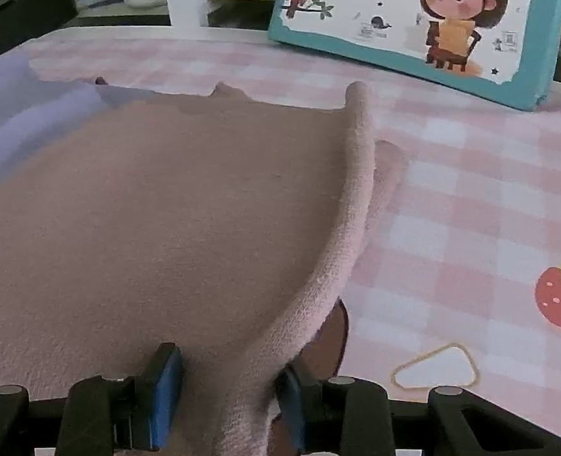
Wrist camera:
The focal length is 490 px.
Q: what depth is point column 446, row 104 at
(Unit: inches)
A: 13.1 in
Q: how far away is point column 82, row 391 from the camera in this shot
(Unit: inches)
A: 3.3 in
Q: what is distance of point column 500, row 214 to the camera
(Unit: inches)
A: 9.4 in
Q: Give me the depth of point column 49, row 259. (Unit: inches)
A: 7.1 in
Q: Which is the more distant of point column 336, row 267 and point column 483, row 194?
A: Point column 483, row 194
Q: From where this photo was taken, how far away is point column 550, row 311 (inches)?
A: 7.4 in
